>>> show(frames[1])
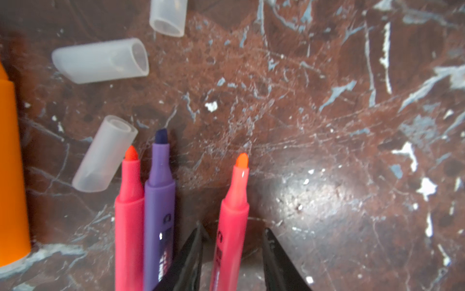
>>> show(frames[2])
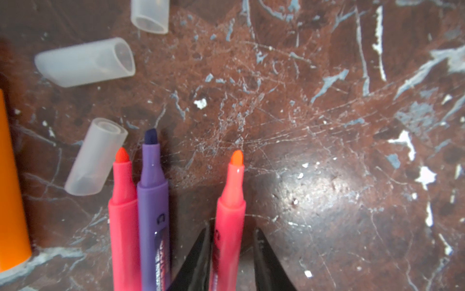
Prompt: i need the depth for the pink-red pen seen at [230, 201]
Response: 7.8 cm.

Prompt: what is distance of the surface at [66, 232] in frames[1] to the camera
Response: 10.0 cm.

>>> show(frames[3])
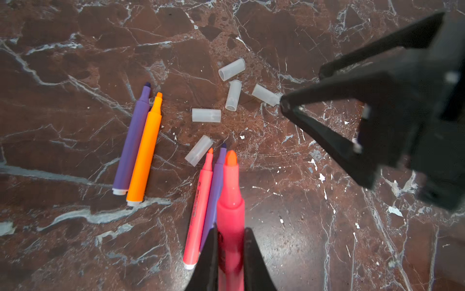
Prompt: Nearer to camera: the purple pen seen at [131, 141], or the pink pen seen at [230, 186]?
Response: The pink pen.

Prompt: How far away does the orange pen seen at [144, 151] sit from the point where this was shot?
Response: 18.1 cm.

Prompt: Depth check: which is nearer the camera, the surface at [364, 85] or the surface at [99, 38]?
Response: The surface at [364, 85].

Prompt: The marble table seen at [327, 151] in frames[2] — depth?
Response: 8.8 cm.

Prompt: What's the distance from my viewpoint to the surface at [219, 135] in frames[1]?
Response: 9.0 cm.

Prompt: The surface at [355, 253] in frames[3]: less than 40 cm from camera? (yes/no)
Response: Yes.

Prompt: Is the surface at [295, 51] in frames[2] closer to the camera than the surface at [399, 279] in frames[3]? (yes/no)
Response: Yes.

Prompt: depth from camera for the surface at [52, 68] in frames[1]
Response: 8.7 cm.

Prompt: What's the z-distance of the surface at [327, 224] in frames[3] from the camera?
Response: 22.5 cm.

